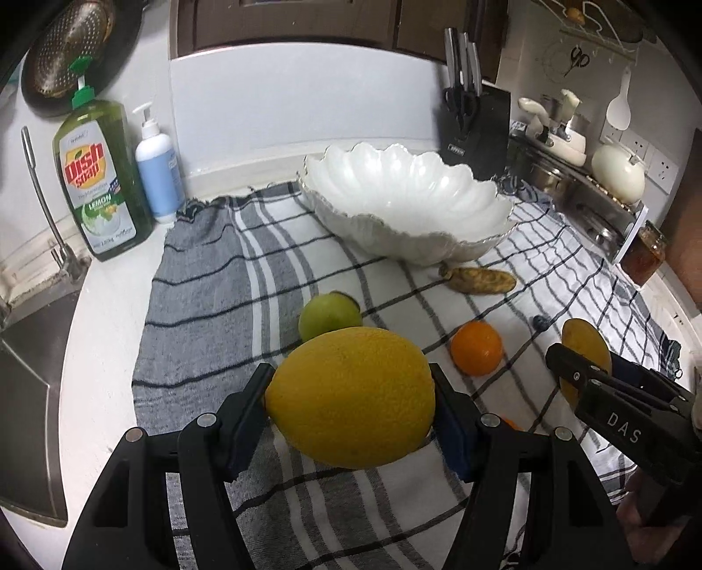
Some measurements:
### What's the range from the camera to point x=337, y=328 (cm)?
about 18.9 cm

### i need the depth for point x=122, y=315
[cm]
about 21.8 cm

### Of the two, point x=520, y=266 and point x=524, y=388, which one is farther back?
point x=520, y=266

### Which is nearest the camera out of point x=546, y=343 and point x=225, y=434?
point x=225, y=434

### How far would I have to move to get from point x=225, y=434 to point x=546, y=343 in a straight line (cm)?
about 30.4 cm

